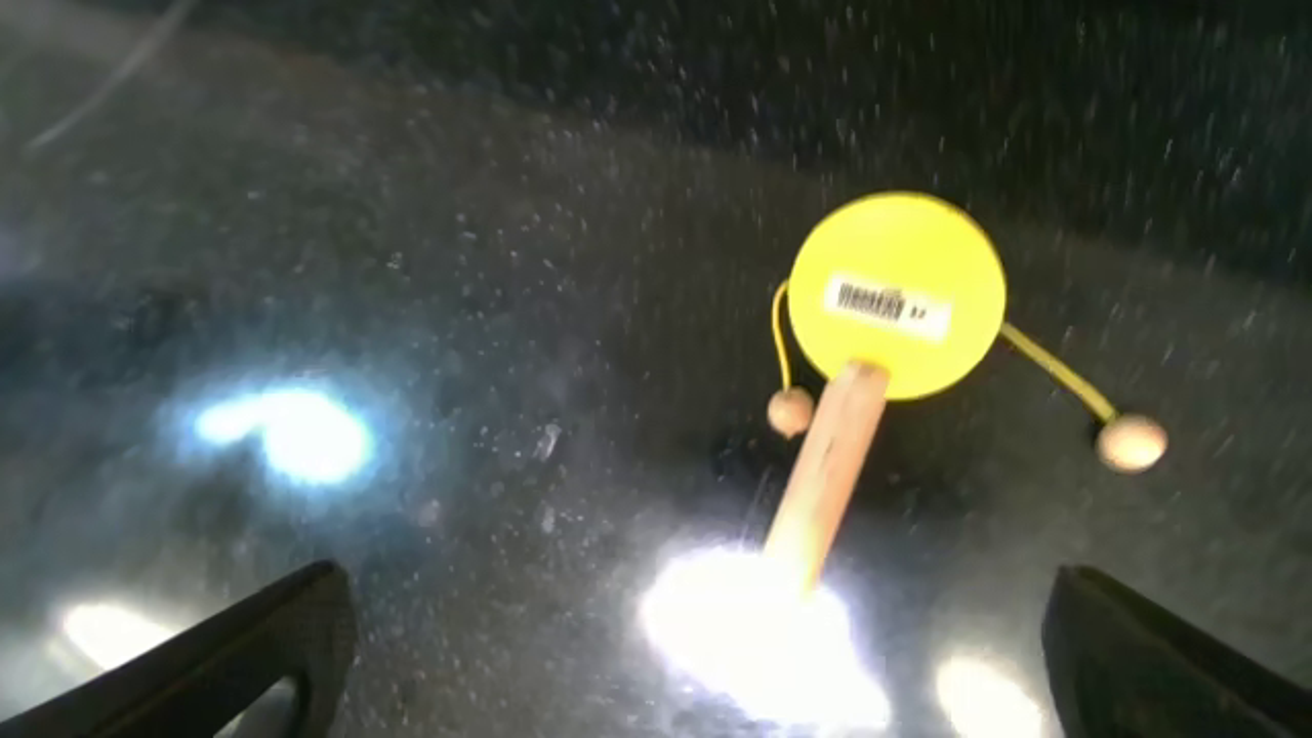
How long is the wooden handle at (831, 472) in reality? Round it.

roughly 5 cm

would the wooden handle at (831, 472) be more than 3.5 cm across
Answer yes or no.

no

What is the true 3D distance from the yellow rattle drum at (898, 298) to the wooden handle at (831, 472)? Round it.

roughly 4 cm

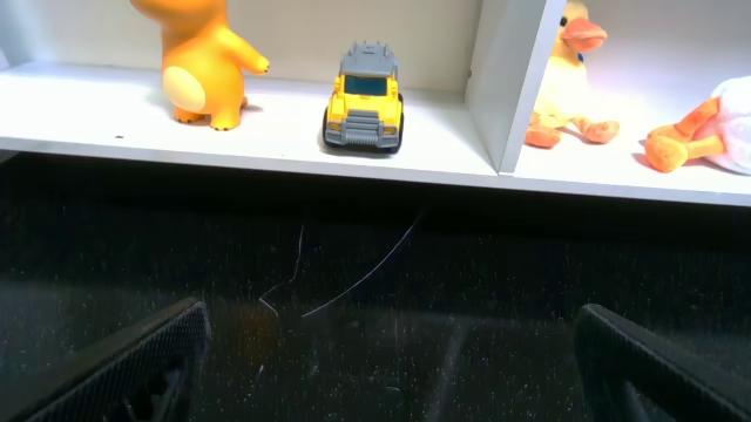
would the truck at (365, 96) be more than 2.6 cm across
Answer yes or no.

yes

